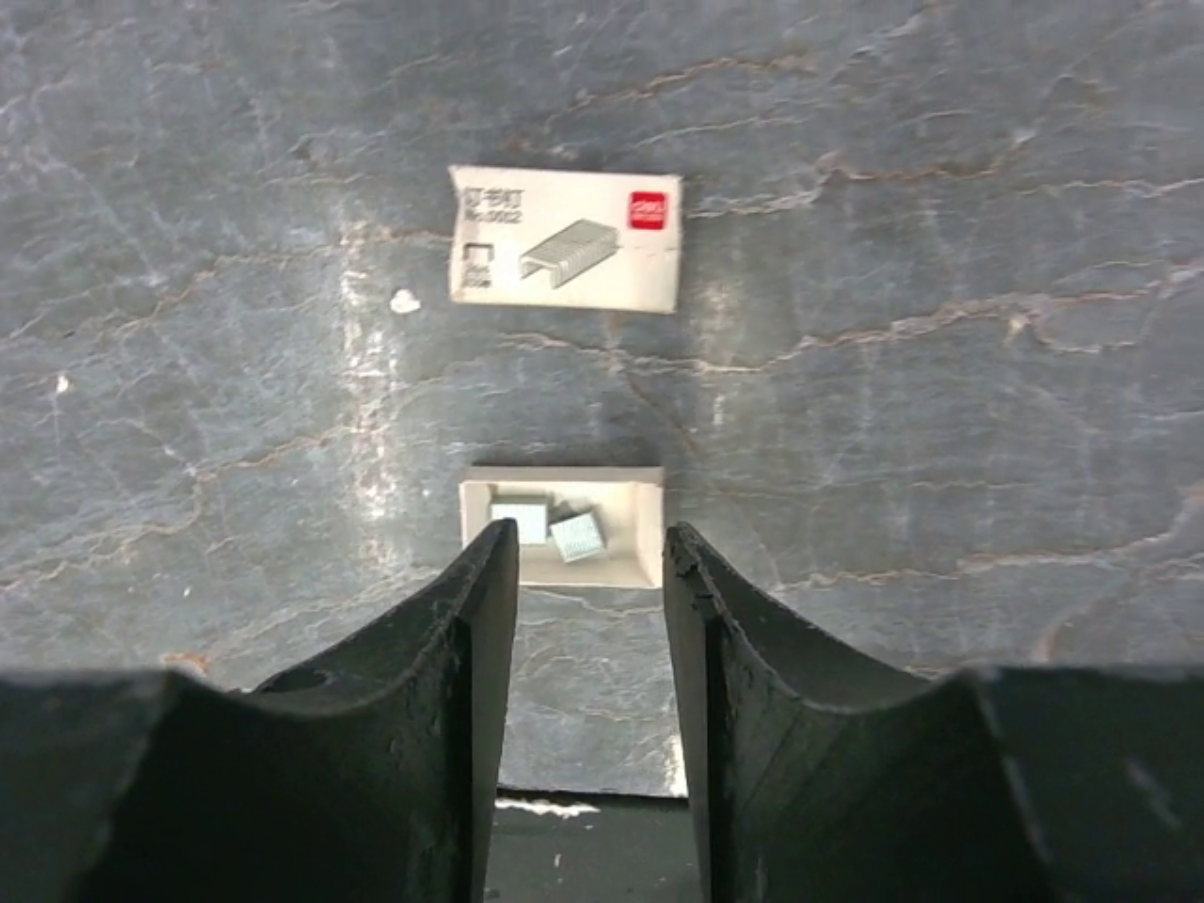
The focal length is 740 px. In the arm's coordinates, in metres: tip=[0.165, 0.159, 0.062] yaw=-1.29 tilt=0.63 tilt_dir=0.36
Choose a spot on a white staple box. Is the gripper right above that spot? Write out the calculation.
White staple box: pixel (565, 237)
Spot straight below the gripper: (599, 469)
Error right in the picture ≈ -0.008 m
Error up in the picture ≈ 0.060 m
Picture right, in the arm's axes = (cos(yaw), sin(yaw)) = (cos(-1.29), sin(-1.29)) = (0.277, -0.961)
Picture up, in the arm's axes = (-sin(yaw), cos(yaw)) = (0.961, 0.277)
Move = error right × picture right + error up × picture up = -0.008 × (0.277, -0.961) + 0.060 × (0.961, 0.277) = (0.055, 0.024) m
Goal = tip + move = (0.165, 0.159) + (0.055, 0.024) = (0.220, 0.183) m
Distance to move = √(0.055² + 0.024²) = 0.060 m
Lined up (within 0.02 m)? 0.060 ≥ 0.02, so no
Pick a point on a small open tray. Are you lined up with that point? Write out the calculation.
Small open tray: pixel (561, 527)
Spot straight below the gripper: (599, 469)
Error right in the picture ≈ -0.011 m
Error up in the picture ≈ -0.016 m
Picture right, in the arm's axes = (cos(yaw), sin(yaw)) = (cos(-1.29), sin(-1.29)) = (0.277, -0.961)
Picture up, in the arm's axes = (-sin(yaw), cos(yaw)) = (0.961, 0.277)
Move = error right × picture right + error up × picture up = -0.011 × (0.277, -0.961) + (-0.016) × (0.961, 0.277) = (-0.018, 0.006) m
Goal = tip + move = (0.165, 0.159) + (-0.018, 0.006) = (0.147, 0.165) m
Distance to move = √((-0.018)² + 0.006²) = 0.019 m
Lined up (within 0.02 m)? 0.019 < 0.02, so yes
